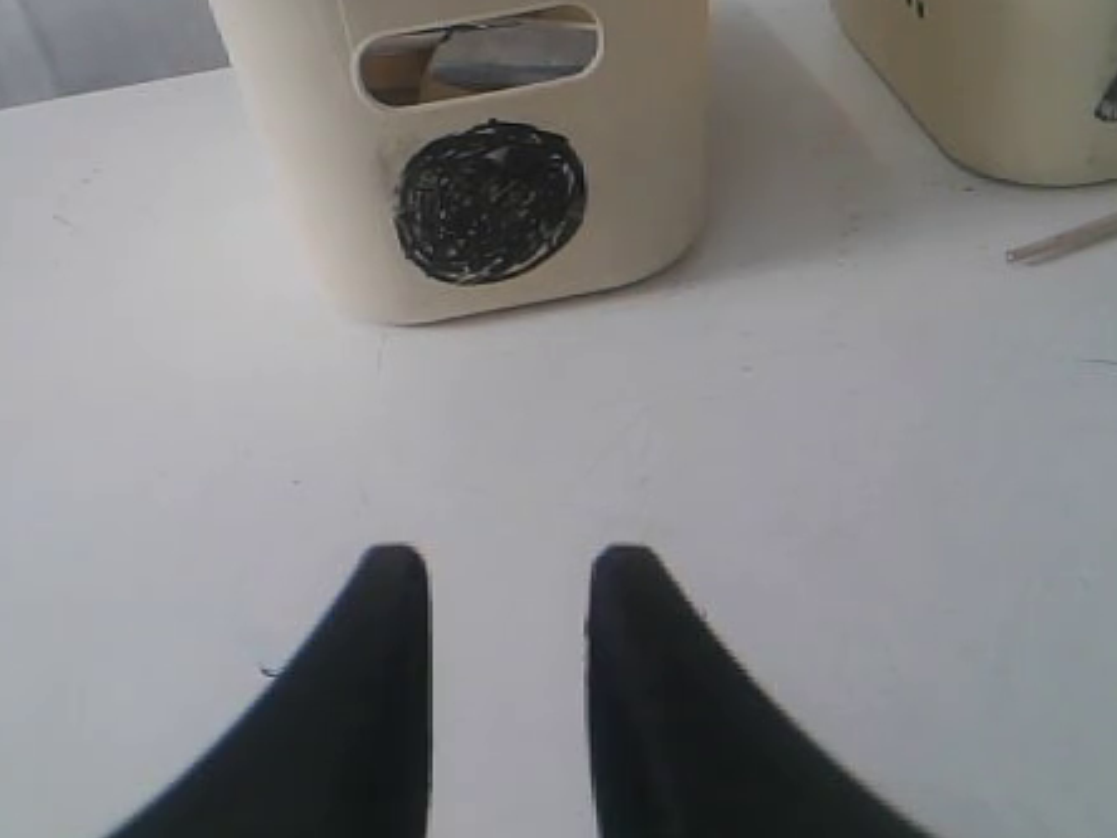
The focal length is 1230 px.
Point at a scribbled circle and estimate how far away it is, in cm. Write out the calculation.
Pixel: (491, 195)
Edge pixels: (397, 234), (581, 173)
Apparent span = √((581 − 397)² + (234 − 173)²) = 194 px
True span ≈ 6.9 cm
Depth = focal length × true span / apparent span = 1230 × 6.9 / 194 = 43.7 cm
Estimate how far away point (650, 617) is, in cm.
10.0
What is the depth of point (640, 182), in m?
0.444
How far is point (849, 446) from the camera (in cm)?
39.0
